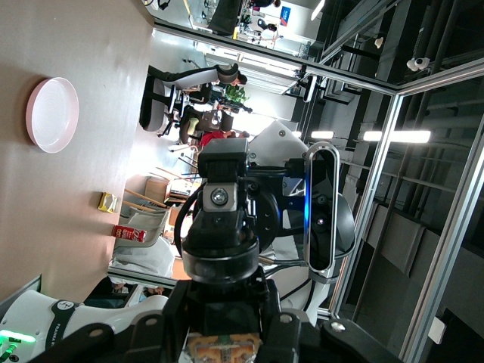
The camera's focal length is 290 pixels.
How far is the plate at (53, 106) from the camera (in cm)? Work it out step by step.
True size: about 17.9 cm
Opposite edges: (52, 79), (52, 153)
Apparent size = 153 - 79 = 74 px
Depth = focal length * true size / apparent size = 290 * 17.9 / 74 = 70.1 cm
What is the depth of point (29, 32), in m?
0.587
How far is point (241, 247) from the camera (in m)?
0.135
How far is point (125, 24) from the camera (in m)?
1.012
